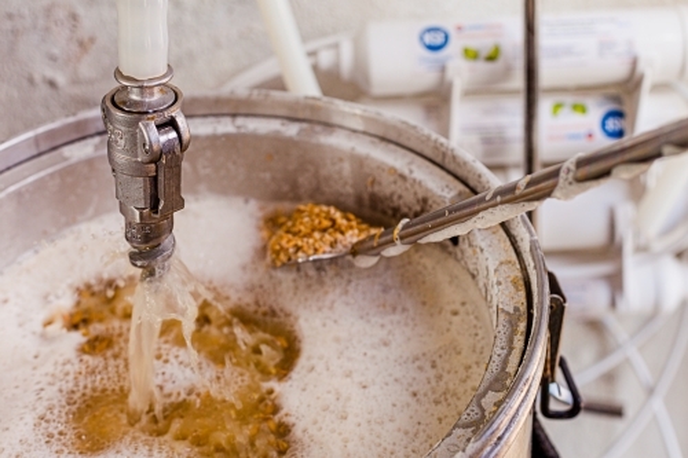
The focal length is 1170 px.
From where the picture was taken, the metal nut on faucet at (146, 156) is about 0.73 metres away.
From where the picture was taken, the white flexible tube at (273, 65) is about 1.08 metres away.
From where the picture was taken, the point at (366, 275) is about 0.90 metres away.
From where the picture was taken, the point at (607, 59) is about 1.04 metres away.
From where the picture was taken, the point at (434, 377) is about 0.82 metres away.
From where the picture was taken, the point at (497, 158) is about 1.08 metres away.
